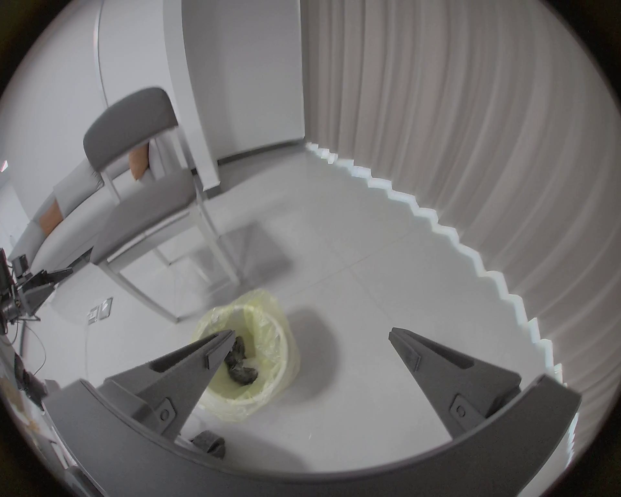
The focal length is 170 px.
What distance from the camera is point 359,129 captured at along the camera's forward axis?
3.727 feet

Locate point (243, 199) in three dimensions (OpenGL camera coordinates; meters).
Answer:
(-0.485, 0.358, -1.146)

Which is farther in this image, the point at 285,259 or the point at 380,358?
the point at 285,259

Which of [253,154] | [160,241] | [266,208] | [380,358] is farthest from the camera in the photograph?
[253,154]

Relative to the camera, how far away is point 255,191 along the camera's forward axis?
1203 millimetres

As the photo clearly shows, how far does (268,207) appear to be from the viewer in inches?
41.70

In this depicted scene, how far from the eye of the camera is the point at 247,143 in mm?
1653

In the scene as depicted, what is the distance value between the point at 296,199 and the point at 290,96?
1378 mm

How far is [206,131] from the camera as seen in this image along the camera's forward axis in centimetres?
133.6

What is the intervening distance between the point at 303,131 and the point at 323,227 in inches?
64.31

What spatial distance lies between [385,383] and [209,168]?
61.25 inches

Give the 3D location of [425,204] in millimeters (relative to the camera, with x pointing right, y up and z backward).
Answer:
(745, 281, -935)

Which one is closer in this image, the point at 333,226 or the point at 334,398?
the point at 334,398

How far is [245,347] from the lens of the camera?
441 millimetres

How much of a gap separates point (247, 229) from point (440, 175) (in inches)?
45.50

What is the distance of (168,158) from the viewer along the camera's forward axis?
2.678 feet

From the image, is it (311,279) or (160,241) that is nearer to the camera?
(160,241)

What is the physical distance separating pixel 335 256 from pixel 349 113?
1219mm

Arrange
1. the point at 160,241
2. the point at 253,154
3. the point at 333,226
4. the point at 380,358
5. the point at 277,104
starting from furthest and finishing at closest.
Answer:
1. the point at 253,154
2. the point at 277,104
3. the point at 333,226
4. the point at 380,358
5. the point at 160,241

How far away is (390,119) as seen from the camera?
877 millimetres

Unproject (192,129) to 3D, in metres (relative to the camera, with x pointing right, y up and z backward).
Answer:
(-0.770, 0.780, -0.816)

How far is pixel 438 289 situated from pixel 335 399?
0.615 metres

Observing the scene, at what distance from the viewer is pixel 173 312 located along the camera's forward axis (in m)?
0.602
